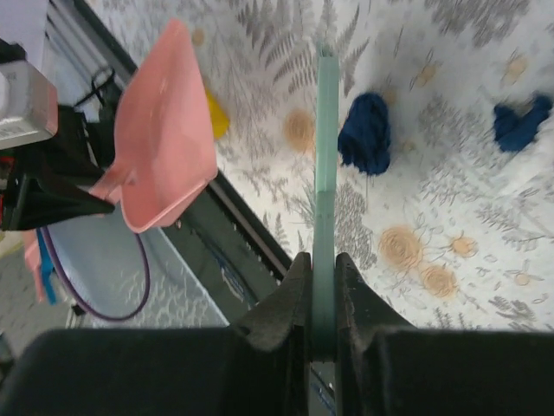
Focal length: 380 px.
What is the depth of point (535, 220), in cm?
26.1
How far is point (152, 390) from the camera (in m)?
0.031
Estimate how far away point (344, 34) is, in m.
0.314
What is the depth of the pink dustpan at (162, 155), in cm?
30.0
